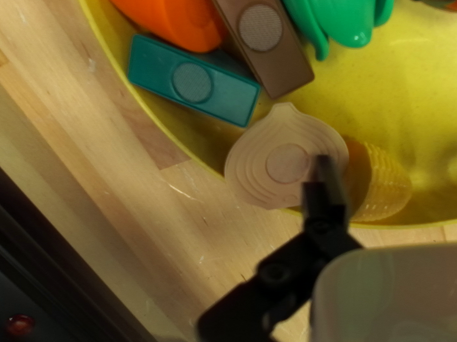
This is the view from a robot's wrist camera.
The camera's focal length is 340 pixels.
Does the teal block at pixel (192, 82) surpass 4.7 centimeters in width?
No.

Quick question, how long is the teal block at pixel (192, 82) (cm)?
5.0

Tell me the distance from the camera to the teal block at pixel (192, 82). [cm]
13.1

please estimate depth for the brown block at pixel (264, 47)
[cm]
12.2

